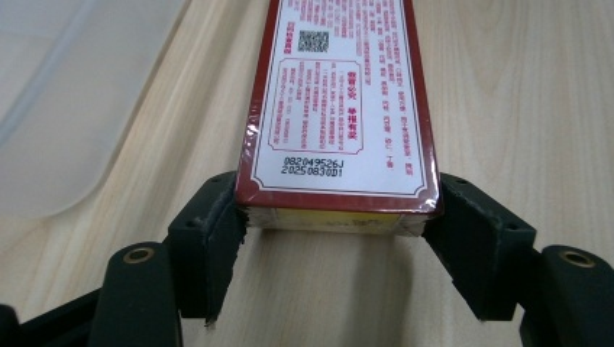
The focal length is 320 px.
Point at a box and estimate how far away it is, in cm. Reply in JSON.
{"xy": [338, 174], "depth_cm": 8.1}
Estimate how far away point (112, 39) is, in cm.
15.3
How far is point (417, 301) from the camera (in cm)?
11.2
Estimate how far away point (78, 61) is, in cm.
14.9
